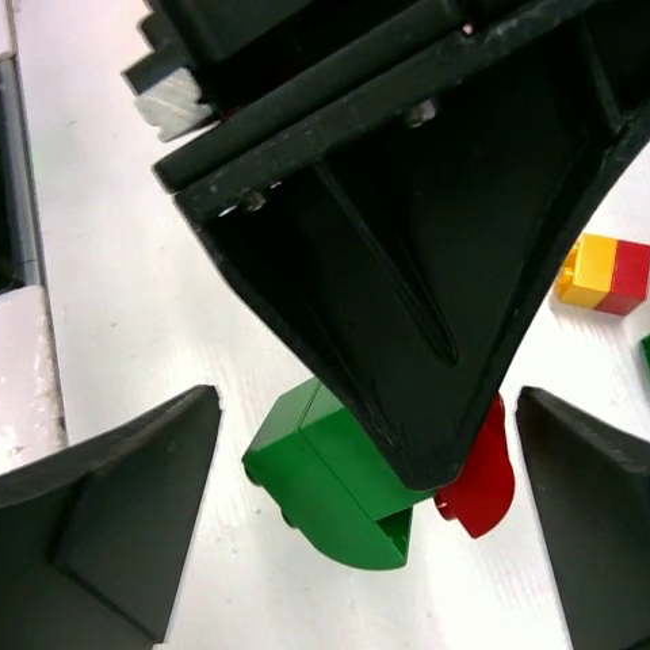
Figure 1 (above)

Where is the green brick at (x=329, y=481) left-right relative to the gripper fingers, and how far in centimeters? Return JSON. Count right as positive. {"right_cm": -0.9}
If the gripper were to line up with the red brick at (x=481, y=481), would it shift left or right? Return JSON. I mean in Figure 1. {"result": "right"}
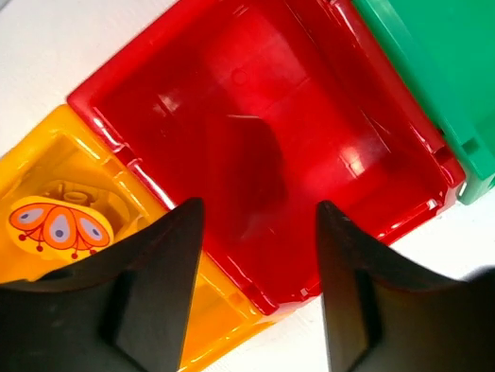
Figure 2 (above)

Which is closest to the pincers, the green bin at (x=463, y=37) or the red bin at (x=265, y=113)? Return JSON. {"result": "red bin"}
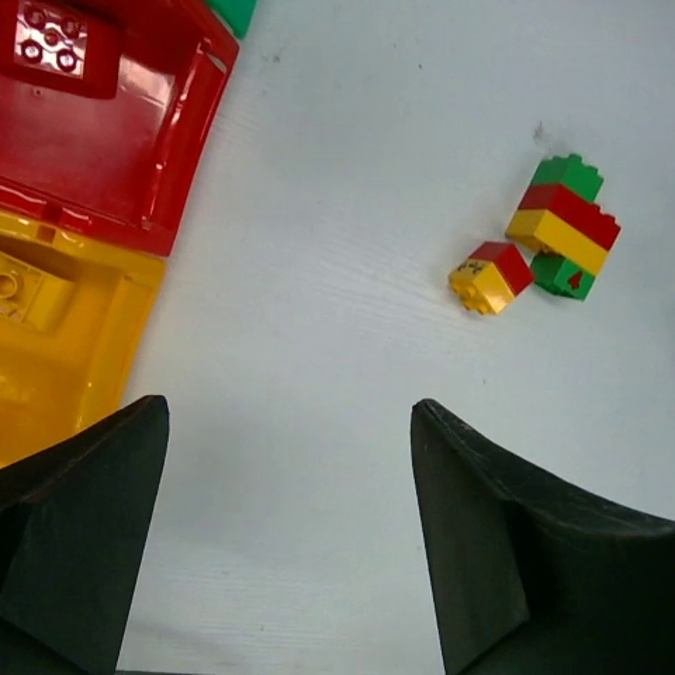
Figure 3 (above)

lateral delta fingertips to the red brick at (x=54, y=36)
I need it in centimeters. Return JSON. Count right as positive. {"right_cm": -12.1}
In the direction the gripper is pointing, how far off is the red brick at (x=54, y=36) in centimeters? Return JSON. {"result_cm": 21.0}
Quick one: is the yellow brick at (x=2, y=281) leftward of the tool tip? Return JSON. {"result": true}
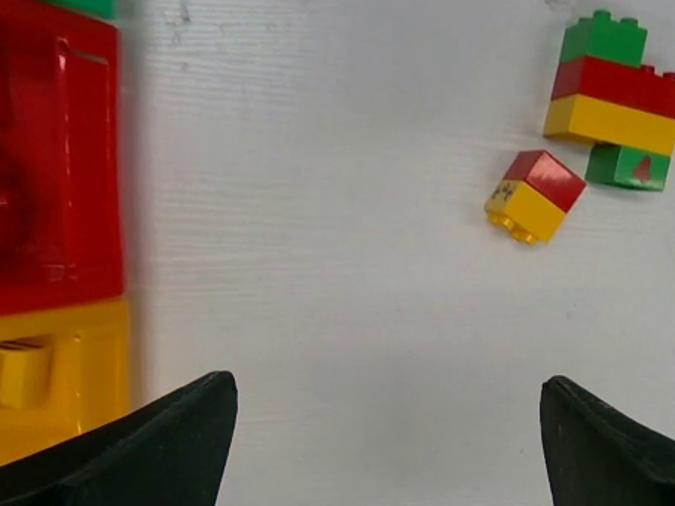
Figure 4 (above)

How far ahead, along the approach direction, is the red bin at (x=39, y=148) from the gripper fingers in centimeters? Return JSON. {"result_cm": 15.3}
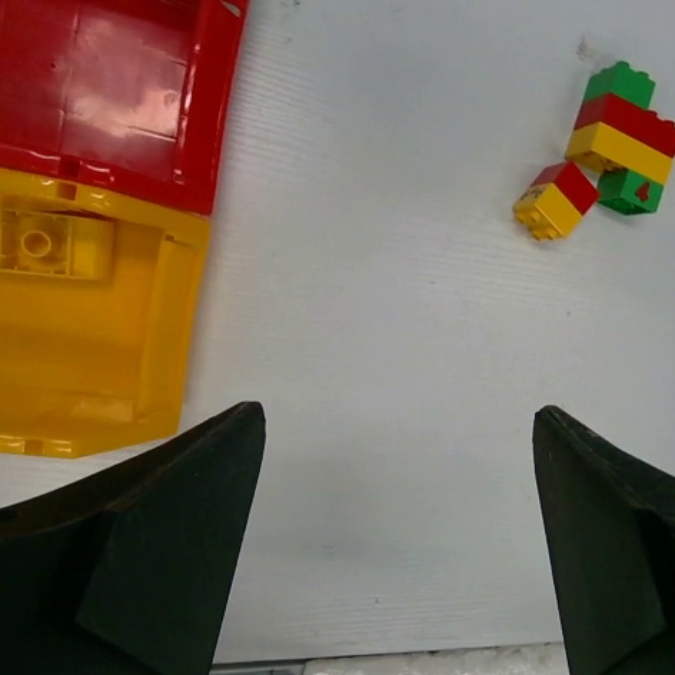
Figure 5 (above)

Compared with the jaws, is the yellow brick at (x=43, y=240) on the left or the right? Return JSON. {"result": "left"}
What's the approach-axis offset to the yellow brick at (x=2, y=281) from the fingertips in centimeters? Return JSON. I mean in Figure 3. {"result_cm": 12.6}
